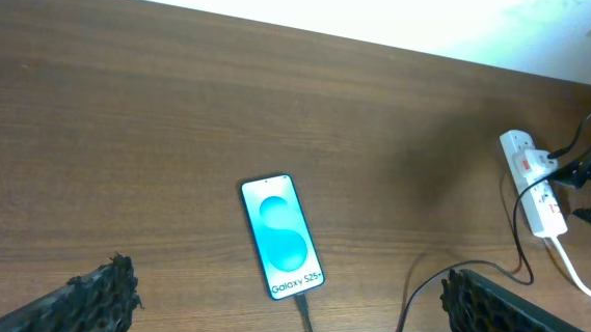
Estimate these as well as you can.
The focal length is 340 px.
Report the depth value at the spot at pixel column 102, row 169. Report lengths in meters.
0.421 meters
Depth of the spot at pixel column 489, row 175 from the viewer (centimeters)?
62.3 centimeters
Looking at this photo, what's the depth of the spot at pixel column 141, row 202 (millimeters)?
419 millimeters
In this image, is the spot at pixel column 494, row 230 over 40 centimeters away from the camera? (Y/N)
Y
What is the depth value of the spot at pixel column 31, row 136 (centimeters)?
41.2 centimeters
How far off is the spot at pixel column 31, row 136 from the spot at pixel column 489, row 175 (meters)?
0.720 meters
